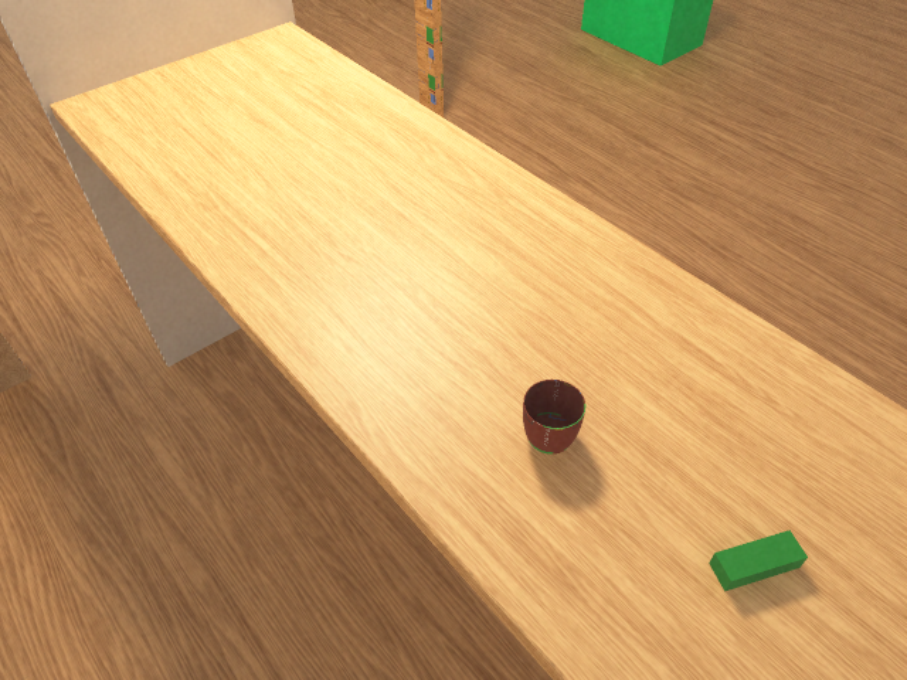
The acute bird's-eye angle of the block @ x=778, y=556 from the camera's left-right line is 16 deg.
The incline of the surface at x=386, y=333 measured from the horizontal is 0 deg.
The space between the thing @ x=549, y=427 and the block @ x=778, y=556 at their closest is 176 millimeters.
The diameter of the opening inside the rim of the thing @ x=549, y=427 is 64 millimeters.
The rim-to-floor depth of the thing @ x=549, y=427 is 54 millimeters.
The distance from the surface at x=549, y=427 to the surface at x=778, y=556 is 260 millimeters.
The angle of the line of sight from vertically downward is 42 deg.
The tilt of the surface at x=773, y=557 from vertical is 90 deg.
